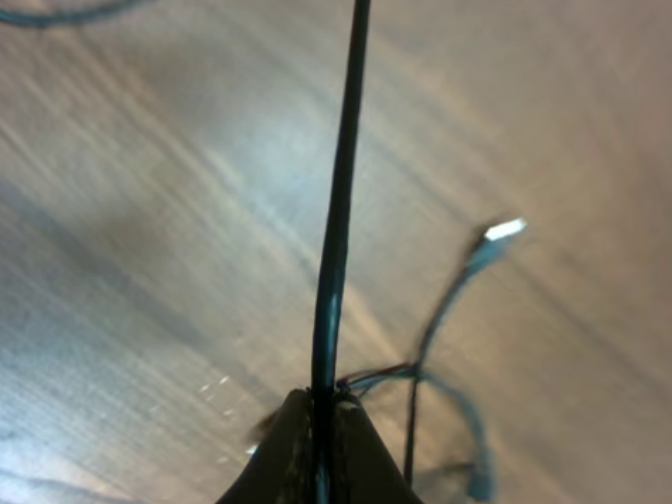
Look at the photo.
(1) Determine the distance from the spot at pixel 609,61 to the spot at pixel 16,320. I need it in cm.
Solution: approx 36.5 centimetres
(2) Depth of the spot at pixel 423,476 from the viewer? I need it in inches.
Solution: It's about 12.0 inches away.
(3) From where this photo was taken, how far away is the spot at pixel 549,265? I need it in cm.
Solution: Its depth is about 30.7 centimetres.
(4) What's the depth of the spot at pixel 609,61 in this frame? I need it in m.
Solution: 0.292 metres.
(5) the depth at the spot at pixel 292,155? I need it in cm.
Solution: Looks like 23.6 centimetres.
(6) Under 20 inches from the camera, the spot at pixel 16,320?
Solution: Yep.
